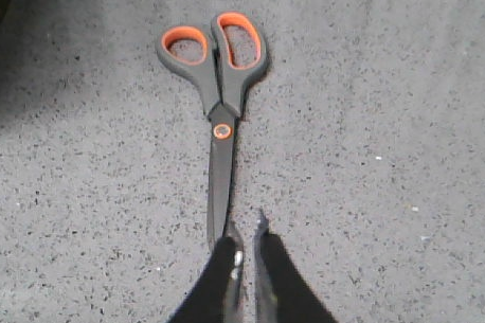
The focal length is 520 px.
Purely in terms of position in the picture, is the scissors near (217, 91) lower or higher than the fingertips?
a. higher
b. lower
a
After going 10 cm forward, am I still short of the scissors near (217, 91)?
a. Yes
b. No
a
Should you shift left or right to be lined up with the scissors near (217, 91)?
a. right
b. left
b
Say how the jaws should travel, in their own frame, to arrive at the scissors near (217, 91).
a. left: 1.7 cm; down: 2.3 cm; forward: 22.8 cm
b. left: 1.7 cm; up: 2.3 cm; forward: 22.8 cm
a
